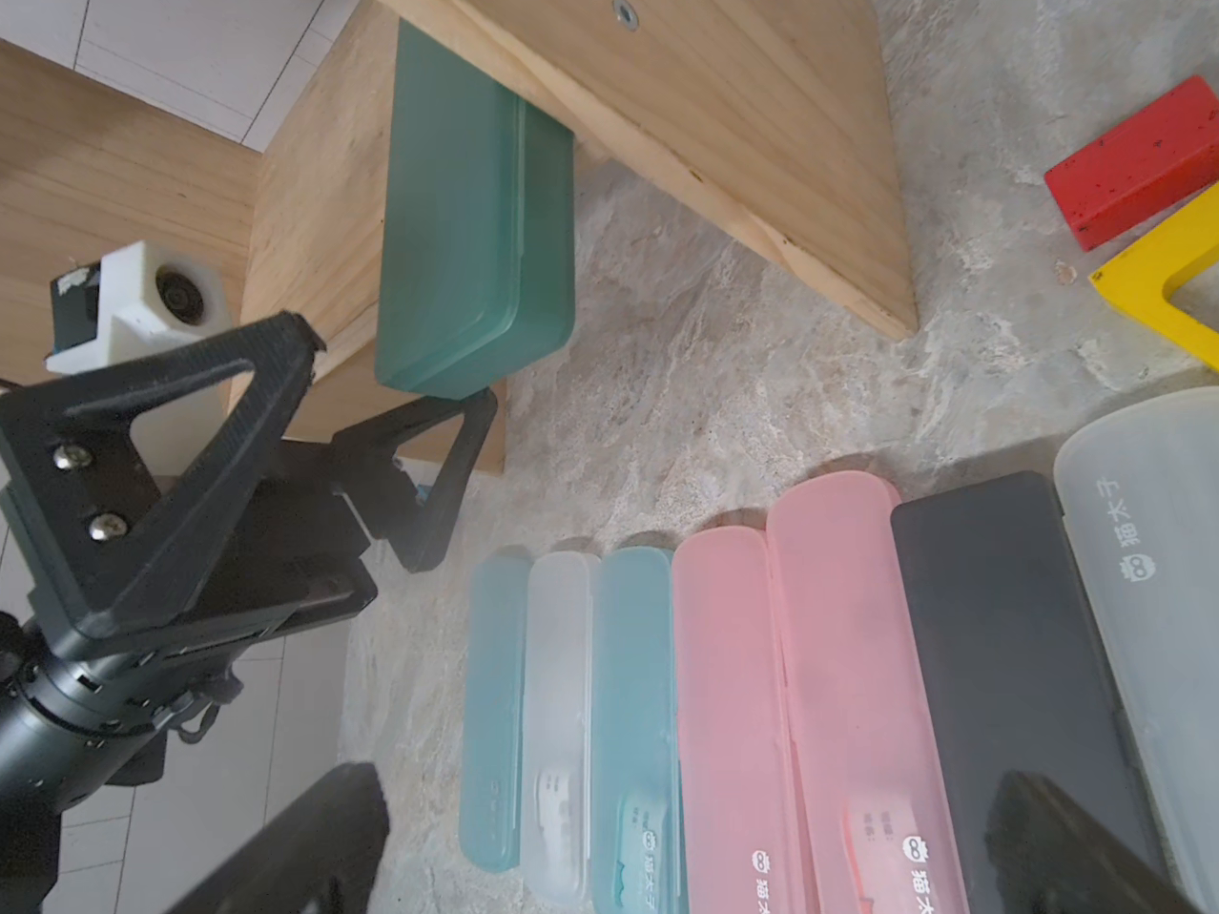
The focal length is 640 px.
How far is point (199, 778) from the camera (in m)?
0.709
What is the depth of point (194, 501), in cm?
18.2
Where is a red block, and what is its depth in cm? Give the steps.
Pixel: (1165, 155)
Opposite edges: (1119, 125), (1172, 205)
Apparent span = √((1172 - 1119)² + (205 - 125)²) = 96 px
Physical span ≈ 3.8 cm
Distance from the camera = focal length · physical span / apparent span = 640 · 3.8 / 96 = 25.3 cm
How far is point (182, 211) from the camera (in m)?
0.435
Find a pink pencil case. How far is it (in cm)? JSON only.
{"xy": [878, 819], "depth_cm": 29.6}
